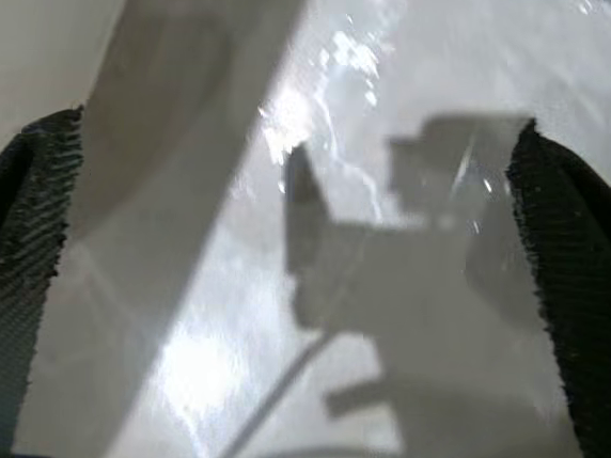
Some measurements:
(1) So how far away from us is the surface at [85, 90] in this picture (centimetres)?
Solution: 32.1
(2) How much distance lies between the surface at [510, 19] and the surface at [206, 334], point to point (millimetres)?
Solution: 202
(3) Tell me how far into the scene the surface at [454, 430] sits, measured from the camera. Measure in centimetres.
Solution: 33.2
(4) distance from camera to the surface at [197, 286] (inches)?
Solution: 13.2
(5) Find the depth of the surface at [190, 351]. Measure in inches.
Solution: 13.5
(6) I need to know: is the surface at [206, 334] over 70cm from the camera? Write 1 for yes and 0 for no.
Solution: 0
